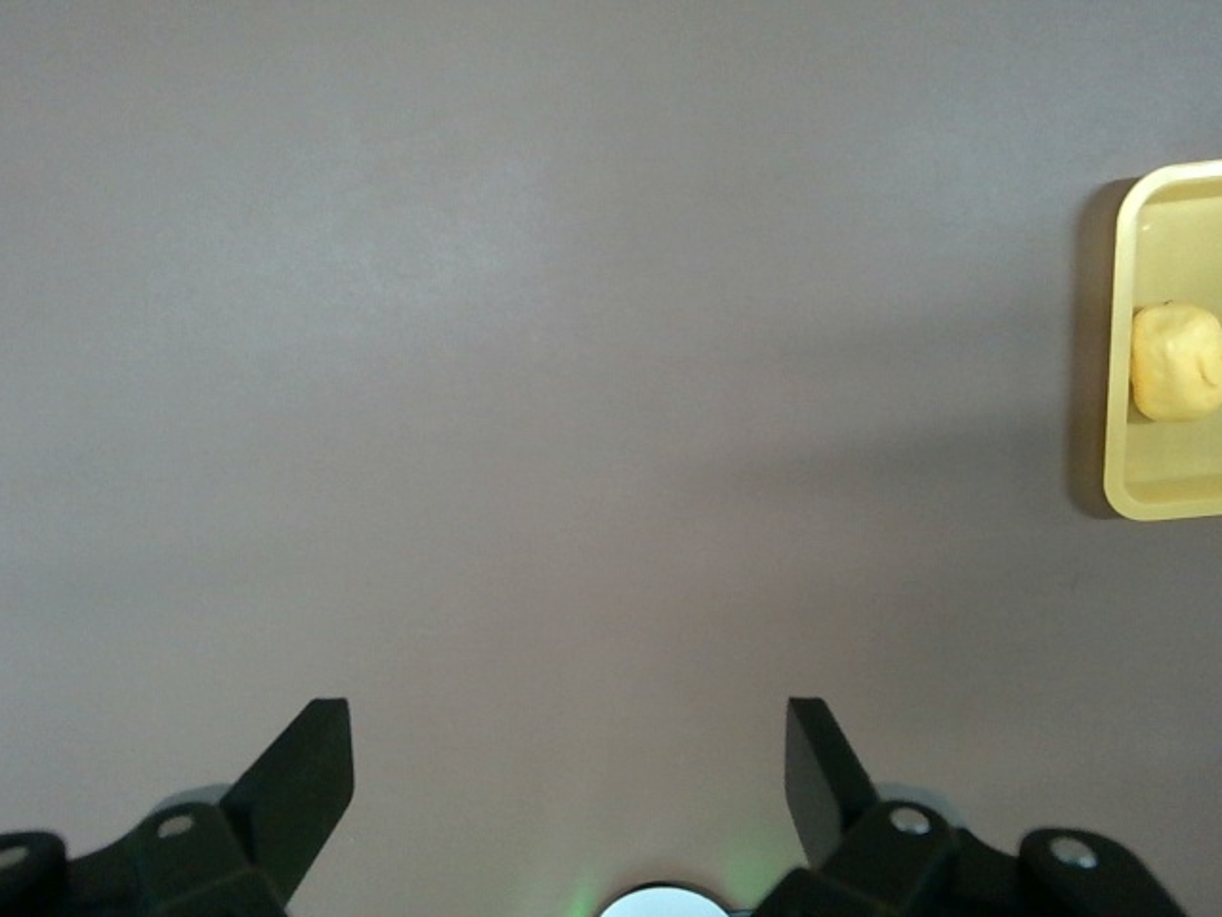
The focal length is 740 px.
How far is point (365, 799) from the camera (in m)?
0.669
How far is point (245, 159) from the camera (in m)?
0.567
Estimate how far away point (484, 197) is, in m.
0.564
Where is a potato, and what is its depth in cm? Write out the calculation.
Location: (1179, 362)
Endpoints: (1176, 304), (1176, 421)
Apparent span = 421 − 304 = 117 px
True span ≈ 8.5 cm
Distance = focal length × true span / apparent span = 740 × 8.5 / 117 = 53.8 cm
